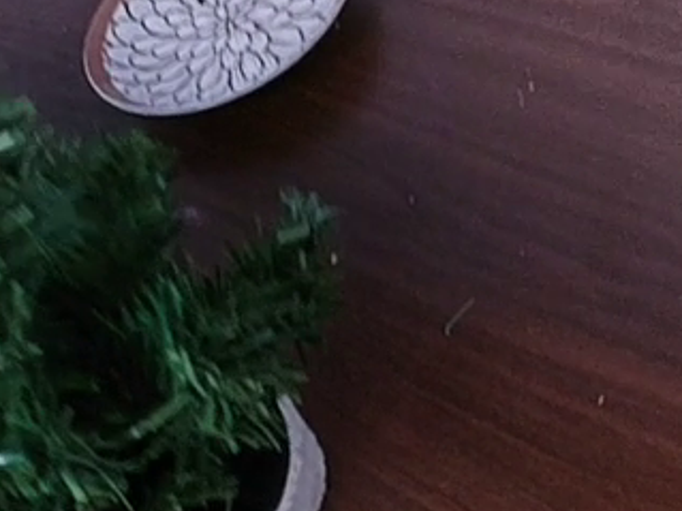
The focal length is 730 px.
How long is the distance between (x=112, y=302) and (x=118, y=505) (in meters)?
0.046

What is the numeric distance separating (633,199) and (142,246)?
0.924 feet

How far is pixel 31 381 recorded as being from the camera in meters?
0.134

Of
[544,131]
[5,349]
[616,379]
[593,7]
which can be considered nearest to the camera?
[5,349]

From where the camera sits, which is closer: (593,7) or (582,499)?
(582,499)

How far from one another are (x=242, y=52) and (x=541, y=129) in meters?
0.209

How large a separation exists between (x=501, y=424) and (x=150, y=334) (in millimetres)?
218

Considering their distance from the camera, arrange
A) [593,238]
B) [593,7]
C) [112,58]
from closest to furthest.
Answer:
1. [593,238]
2. [593,7]
3. [112,58]

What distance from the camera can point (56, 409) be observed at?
13.7 centimetres

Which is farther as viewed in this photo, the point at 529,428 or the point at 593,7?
the point at 593,7

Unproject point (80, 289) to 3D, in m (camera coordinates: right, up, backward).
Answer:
(-0.057, -0.007, -0.151)

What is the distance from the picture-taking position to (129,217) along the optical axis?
0.161 meters

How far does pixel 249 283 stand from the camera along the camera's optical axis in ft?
0.582

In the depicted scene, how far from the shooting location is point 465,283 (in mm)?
367

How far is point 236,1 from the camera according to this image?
20.12 inches

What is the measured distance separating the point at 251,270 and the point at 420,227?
219mm

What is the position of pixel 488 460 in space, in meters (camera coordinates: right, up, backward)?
(0.069, -0.093, -0.321)

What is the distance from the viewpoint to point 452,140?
40.9 centimetres

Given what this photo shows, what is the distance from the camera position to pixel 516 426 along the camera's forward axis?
32.5cm

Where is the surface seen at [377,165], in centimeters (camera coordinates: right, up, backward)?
(2.1, 5.1, -41.6)

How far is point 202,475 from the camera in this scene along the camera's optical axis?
167 millimetres

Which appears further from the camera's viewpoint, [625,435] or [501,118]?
[501,118]

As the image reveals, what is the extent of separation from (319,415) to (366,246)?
0.313 ft
